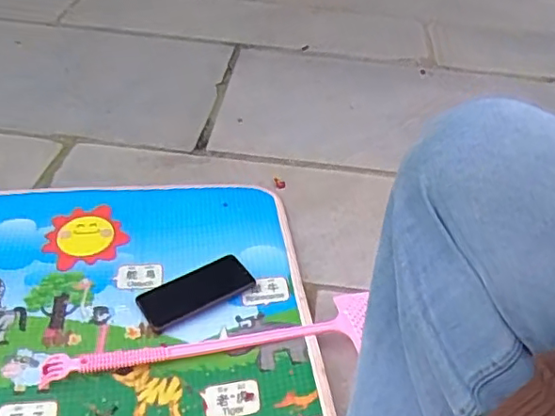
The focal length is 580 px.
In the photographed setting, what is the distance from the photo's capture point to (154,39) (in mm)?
1530

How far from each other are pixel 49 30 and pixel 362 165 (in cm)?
93.1

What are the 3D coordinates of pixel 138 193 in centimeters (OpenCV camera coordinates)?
(-24.7, -2.6, 104.0)

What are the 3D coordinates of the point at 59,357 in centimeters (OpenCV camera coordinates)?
(-27.7, 19.0, 74.4)

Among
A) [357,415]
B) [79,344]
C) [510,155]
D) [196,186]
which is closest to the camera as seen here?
[510,155]

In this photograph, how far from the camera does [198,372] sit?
758 mm

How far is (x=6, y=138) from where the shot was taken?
113.5cm

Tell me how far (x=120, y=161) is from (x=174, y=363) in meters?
0.503

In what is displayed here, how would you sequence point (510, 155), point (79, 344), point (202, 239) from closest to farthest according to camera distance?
point (510, 155), point (79, 344), point (202, 239)

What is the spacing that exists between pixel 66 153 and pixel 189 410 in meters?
0.610

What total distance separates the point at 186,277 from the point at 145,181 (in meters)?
0.307

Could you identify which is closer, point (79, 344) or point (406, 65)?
point (79, 344)

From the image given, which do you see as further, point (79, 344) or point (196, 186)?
point (196, 186)

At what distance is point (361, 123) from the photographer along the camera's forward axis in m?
1.291

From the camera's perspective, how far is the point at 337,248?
984 mm

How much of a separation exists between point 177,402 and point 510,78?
1320mm

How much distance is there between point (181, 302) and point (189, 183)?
0.965ft

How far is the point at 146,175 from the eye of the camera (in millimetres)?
1127

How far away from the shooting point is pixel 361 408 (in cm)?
53.7

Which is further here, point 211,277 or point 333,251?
point 333,251

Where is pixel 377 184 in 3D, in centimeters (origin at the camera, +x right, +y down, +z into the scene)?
(19.3, -4.4, 112.7)

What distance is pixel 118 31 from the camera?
1597 millimetres

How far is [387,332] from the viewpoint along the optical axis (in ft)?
1.630
